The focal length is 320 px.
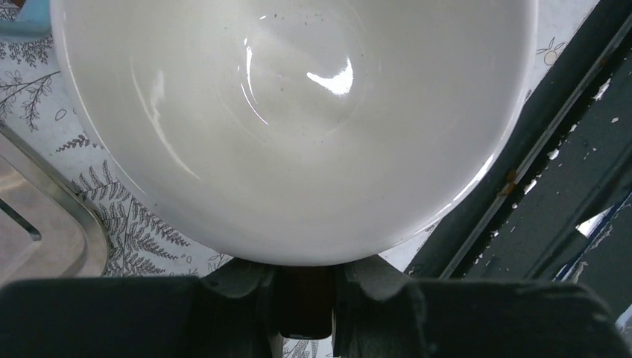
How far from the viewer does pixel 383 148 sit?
11.0 centimetres

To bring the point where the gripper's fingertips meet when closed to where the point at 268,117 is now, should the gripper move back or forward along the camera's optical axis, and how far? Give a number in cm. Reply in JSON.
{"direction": "back", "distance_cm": 2.1}

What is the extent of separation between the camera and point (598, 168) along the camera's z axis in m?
0.21

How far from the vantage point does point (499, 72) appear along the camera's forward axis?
0.09 metres

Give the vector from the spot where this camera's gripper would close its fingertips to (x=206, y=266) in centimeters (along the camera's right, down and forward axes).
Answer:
(-7.2, 3.7, 6.4)

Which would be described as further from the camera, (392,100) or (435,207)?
(392,100)

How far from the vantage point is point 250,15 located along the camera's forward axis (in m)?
0.12

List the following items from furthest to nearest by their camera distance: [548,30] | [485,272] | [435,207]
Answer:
[485,272], [548,30], [435,207]

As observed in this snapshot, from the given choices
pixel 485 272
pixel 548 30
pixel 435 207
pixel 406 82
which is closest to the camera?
pixel 435 207

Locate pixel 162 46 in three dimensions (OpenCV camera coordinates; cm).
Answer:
(-5.0, -4.4, 10.3)

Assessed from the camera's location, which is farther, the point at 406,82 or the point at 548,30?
the point at 548,30

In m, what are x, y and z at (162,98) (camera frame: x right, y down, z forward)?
(-0.049, -0.027, 0.101)

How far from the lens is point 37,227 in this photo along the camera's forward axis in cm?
20.2

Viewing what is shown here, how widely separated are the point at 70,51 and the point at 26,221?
0.18 meters

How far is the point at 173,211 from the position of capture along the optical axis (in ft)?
0.28

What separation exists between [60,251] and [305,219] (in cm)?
20.0

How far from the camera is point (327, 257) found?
87mm

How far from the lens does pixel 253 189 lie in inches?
4.01

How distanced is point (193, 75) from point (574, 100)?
23.1 cm

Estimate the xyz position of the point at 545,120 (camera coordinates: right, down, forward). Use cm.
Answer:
(14.9, -4.1, 20.8)

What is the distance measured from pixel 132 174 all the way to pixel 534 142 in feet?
0.76

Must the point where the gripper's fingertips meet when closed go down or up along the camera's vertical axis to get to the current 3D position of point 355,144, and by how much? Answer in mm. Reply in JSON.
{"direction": "up", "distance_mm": 33}

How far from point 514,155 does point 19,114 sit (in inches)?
12.24

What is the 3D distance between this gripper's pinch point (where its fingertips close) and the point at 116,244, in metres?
0.14

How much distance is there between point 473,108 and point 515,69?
0.01m

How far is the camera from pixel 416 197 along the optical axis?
0.09 metres

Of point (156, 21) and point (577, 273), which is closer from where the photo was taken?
point (156, 21)
